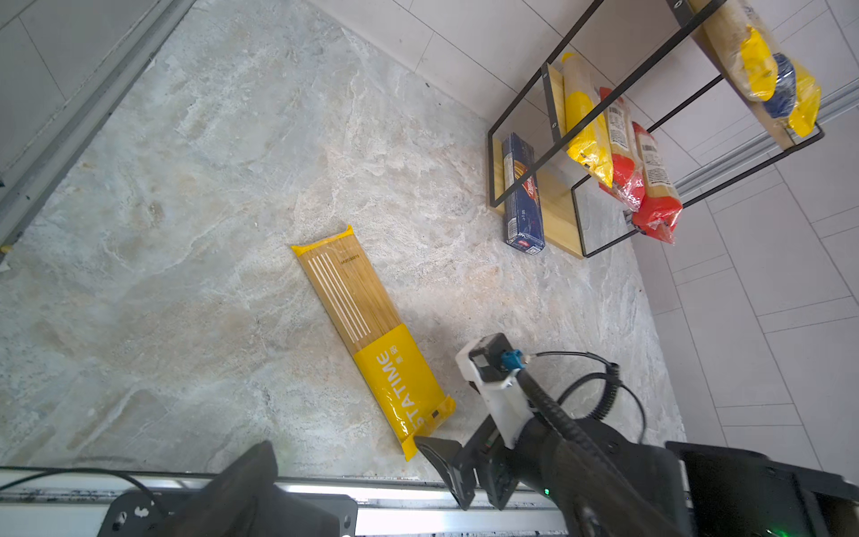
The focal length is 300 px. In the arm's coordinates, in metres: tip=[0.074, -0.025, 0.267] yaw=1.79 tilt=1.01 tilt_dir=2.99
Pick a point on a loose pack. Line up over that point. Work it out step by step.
Loose pack: at (367, 320)
Going straight down, the gripper lands at: (288, 437)
Offset right in the picture ≈ 0.065 m
Offset up in the picture ≈ 0.119 m
Picture right, in the arm's axes = (cos(yaw), sin(yaw)) = (cos(1.79), sin(1.79)) = (-0.217, 0.976)
Picture up, in the arm's axes = (-sin(yaw), cos(yaw)) = (-0.976, -0.217)
Move = offset right × picture right + offset up × picture up = 0.065 × (-0.217, 0.976) + 0.119 × (-0.976, -0.217) = (-0.130, 0.038) m
New position = tip + move = (0.074, -0.025) + (-0.130, 0.038) = (-0.056, 0.013) m
Distance to move = √((-0.130)² + 0.038²) = 0.135 m
Lined up to begin with (within 0.02 m)? 0.135 ≥ 0.02, so no
